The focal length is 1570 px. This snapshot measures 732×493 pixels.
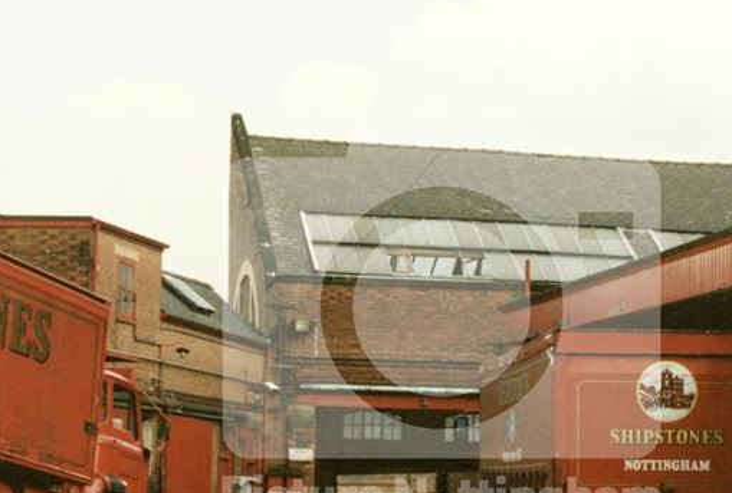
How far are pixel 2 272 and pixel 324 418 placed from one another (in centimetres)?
2365

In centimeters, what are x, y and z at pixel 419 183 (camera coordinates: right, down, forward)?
(151, -178, 4460)

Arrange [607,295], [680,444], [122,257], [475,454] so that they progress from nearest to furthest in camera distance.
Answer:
1. [680,444]
2. [607,295]
3. [122,257]
4. [475,454]

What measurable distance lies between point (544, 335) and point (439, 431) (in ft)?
79.6

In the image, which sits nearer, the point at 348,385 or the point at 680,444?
the point at 680,444

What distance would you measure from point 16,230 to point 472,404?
1226cm

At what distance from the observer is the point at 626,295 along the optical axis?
20.0 metres

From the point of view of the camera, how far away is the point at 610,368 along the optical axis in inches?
664

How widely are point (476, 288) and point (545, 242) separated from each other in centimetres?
349

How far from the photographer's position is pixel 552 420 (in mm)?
16609

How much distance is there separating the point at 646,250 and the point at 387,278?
29.5ft

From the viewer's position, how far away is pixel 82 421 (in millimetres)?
18263

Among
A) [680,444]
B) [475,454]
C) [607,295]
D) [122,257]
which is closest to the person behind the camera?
[680,444]

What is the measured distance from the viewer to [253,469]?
38630 mm

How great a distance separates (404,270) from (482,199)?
4864 mm

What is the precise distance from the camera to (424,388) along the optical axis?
39.6 meters

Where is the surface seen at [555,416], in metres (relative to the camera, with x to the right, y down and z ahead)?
(2.01, 1.80, 16.55)

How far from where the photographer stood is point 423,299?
132 ft

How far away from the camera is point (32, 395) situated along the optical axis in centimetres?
1715

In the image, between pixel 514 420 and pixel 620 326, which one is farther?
pixel 620 326

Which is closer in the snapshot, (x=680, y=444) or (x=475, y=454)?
(x=680, y=444)

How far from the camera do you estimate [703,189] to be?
158 ft

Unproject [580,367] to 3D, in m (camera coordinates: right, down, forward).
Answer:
(2.30, 1.30, 16.82)
